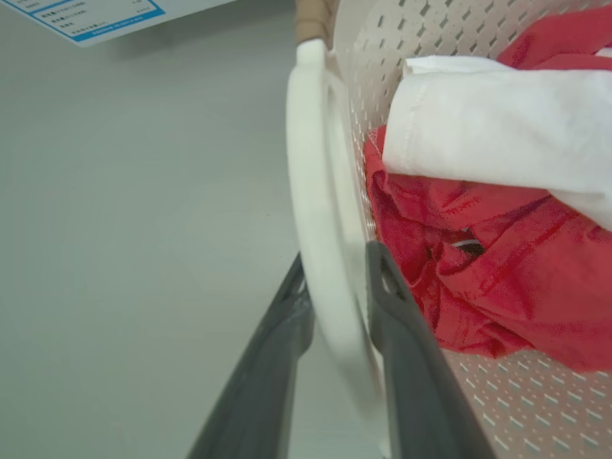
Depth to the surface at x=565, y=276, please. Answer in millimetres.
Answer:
I'd say 123 mm.
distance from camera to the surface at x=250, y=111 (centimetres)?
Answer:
Maybe 27.6 cm.
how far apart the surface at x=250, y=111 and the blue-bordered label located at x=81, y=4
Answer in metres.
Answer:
About 0.124 m, straight-line.
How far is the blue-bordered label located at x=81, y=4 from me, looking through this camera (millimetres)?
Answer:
I'd estimate 232 mm.
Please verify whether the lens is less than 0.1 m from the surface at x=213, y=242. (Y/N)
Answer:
N
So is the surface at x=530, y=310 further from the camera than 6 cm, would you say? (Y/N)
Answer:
Y
